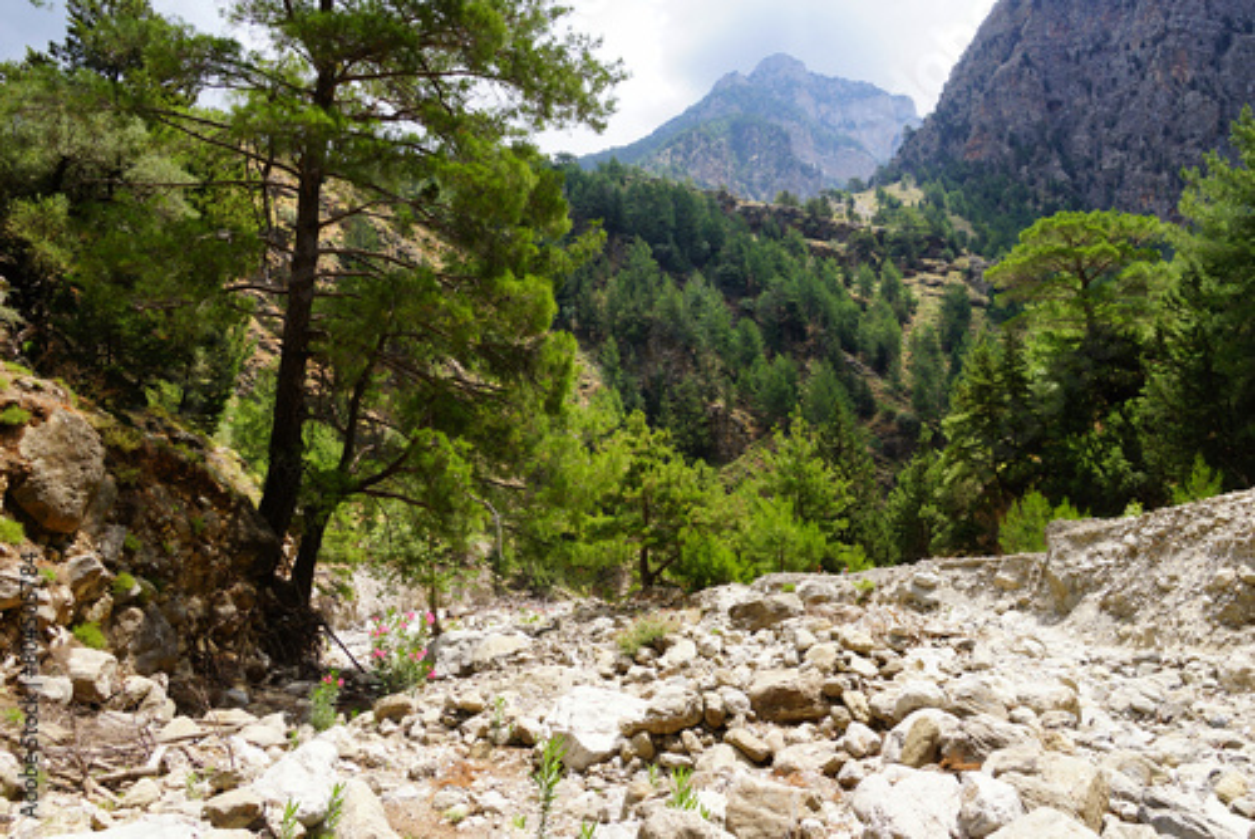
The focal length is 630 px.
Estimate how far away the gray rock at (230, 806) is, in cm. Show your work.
Opposite edges: (203, 808), (264, 808)
Real span ~ 29.2 cm
Span in the image = 264 - 203 = 61 px
Depth = focal length * real span / span in the image = 630 * 29.2 / 61 = 301.6 cm
